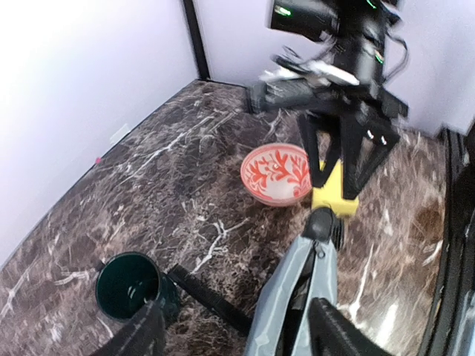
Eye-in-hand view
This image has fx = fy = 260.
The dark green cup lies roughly 27.8cm from the fingertips.
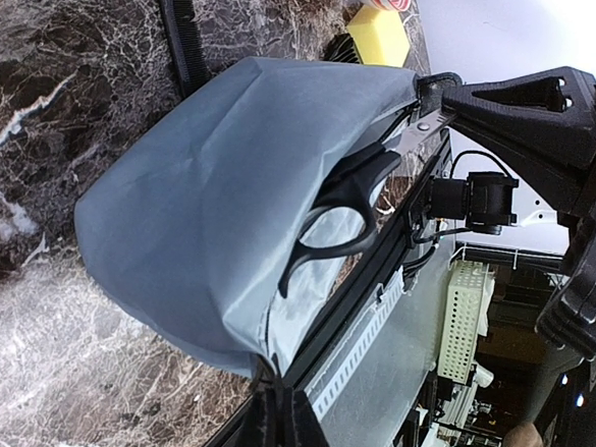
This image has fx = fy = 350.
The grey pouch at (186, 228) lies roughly 6.0cm from the fingertips.
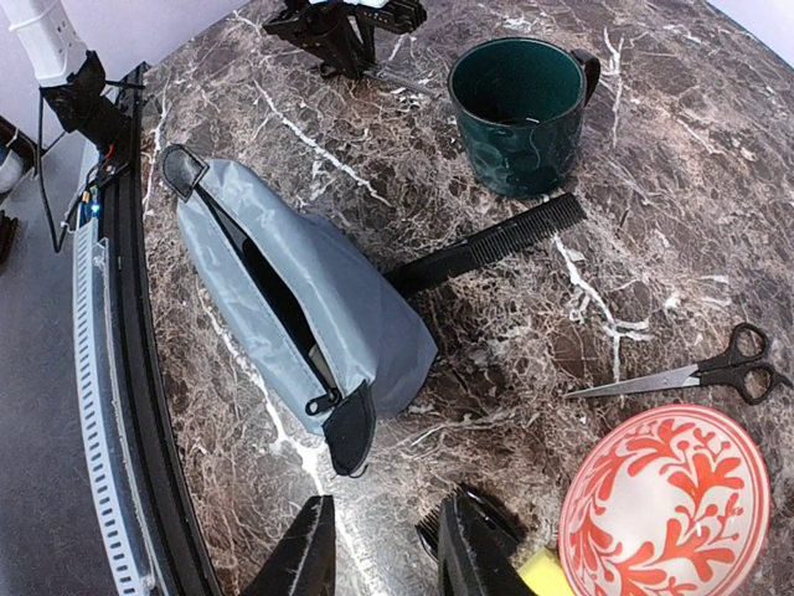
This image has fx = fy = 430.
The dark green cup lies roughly 29.7cm from the fingertips.
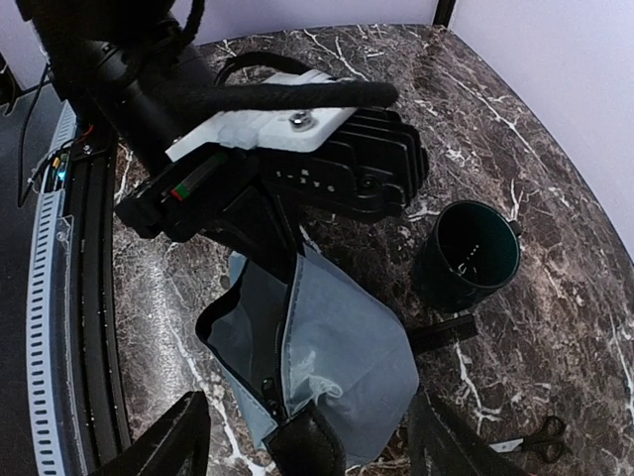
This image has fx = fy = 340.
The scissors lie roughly 33.6cm from the fingertips.
